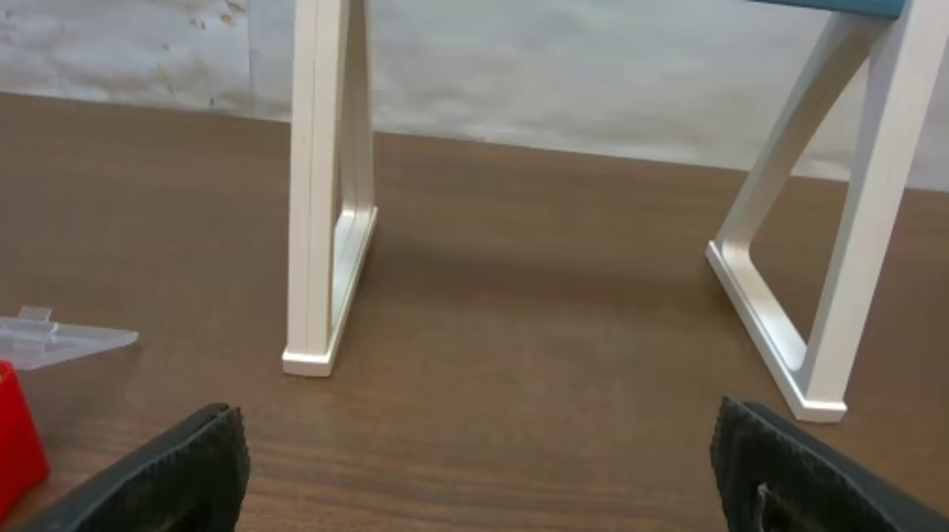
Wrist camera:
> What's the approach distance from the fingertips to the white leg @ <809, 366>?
19.1 cm.
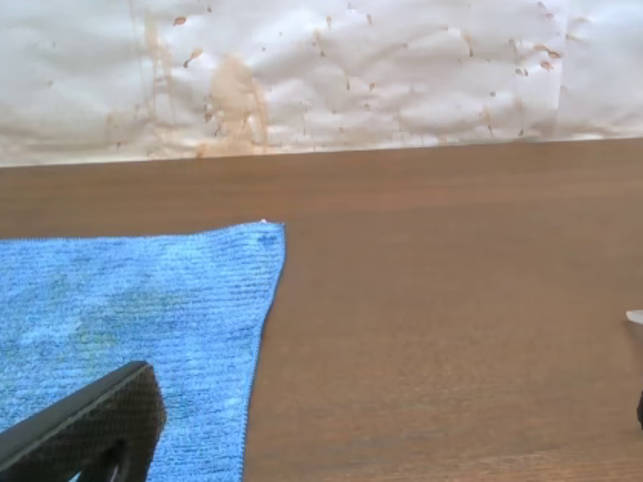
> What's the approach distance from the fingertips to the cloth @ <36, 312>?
20.3 cm.
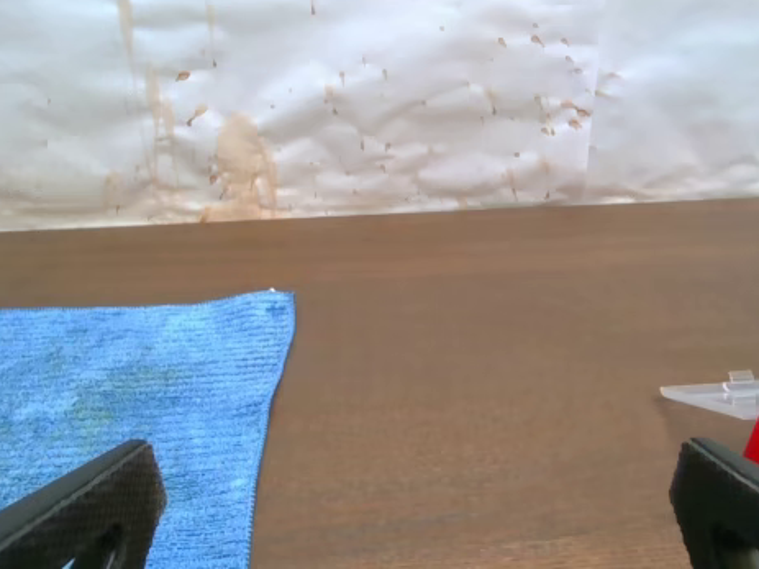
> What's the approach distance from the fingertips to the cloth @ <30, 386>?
20.5 cm.
